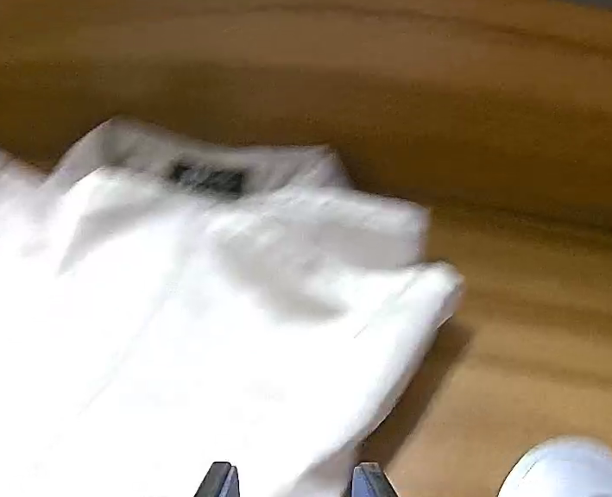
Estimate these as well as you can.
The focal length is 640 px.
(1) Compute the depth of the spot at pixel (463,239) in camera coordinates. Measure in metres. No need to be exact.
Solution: approximately 0.33 m
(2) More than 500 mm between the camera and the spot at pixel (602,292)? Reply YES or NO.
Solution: NO
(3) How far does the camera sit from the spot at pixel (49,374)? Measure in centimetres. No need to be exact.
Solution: approximately 29 cm
